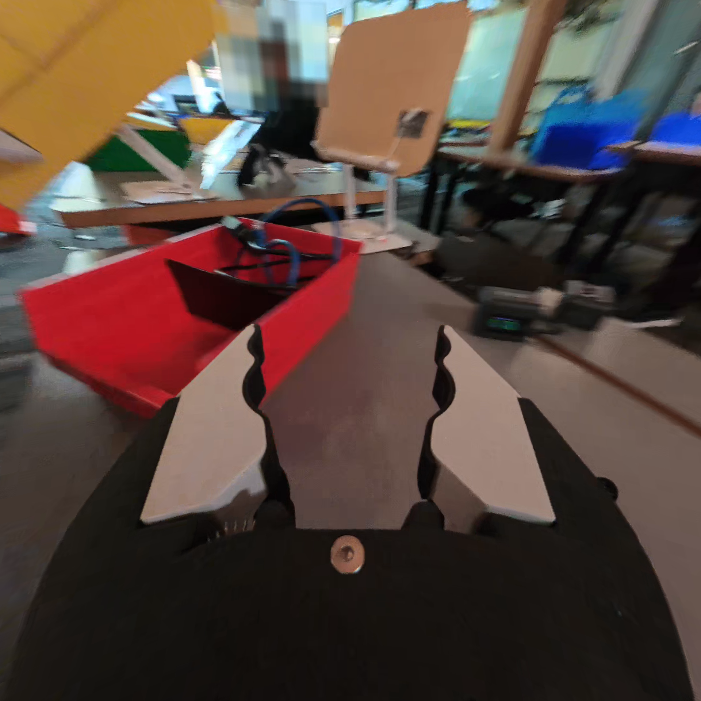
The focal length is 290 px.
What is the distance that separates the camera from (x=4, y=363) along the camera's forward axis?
50.72 inches

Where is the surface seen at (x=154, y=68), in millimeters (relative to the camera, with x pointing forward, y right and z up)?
(241, -161, 231)

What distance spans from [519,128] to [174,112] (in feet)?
13.733

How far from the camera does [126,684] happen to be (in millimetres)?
38

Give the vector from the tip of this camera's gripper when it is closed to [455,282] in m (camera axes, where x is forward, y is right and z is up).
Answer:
(0.474, 0.225, 0.131)

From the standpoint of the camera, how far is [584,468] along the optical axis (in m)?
0.068

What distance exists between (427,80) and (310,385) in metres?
0.542

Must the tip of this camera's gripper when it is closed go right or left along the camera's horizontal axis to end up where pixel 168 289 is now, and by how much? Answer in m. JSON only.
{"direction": "left", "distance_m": 0.229}

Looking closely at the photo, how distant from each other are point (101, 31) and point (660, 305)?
2.570 m

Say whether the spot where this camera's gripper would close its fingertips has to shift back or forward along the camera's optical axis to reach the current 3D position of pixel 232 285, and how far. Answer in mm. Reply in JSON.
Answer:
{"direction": "forward", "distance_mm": 169}

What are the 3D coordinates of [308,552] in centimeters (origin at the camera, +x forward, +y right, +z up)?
(5.0, -0.7, -3.4)

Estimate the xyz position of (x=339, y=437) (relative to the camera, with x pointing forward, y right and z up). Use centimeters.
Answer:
(27.9, -1.0, -8.3)

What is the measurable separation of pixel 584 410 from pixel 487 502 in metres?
0.347

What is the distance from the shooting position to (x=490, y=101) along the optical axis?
3.589 metres

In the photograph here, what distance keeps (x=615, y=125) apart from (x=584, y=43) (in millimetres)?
2925

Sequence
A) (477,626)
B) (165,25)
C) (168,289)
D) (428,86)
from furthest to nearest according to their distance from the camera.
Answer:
(428,86)
(168,289)
(165,25)
(477,626)

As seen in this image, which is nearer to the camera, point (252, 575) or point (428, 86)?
point (252, 575)

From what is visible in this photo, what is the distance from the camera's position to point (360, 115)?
0.599 meters

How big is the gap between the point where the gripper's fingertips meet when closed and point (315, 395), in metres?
0.180

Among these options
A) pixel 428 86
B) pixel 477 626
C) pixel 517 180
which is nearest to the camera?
pixel 477 626

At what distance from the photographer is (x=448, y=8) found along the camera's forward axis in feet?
1.471

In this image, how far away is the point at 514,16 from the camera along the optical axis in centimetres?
335.6

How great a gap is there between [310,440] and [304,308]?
0.130 meters

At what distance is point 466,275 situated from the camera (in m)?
0.611

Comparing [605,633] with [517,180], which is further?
[517,180]

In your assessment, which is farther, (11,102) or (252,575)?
(11,102)

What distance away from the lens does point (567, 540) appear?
56mm
